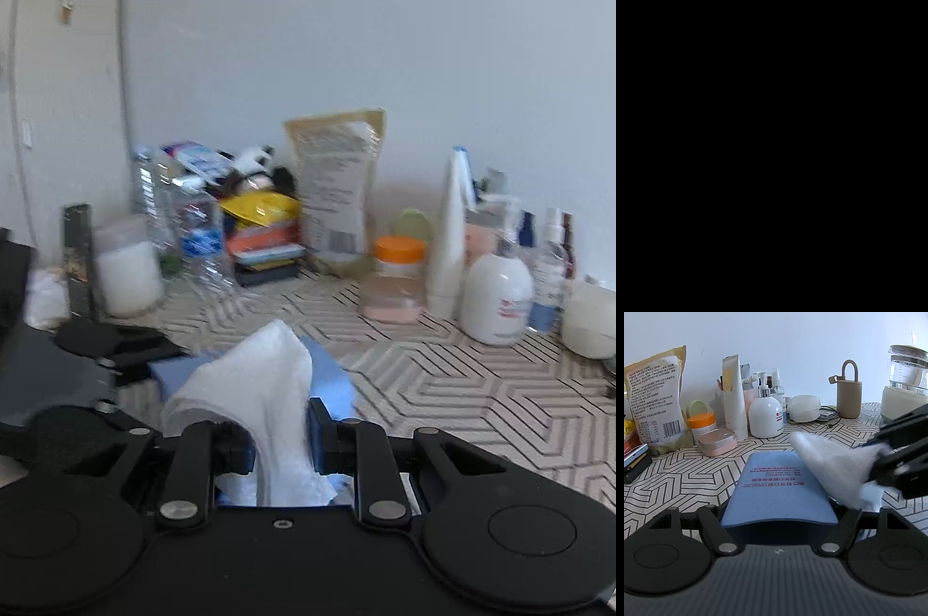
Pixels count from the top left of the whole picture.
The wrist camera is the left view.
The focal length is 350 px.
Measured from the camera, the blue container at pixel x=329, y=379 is 19.4 cm away.
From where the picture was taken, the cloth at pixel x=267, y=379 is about 12.9 cm away.
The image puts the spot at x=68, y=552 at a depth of 3.5 cm.
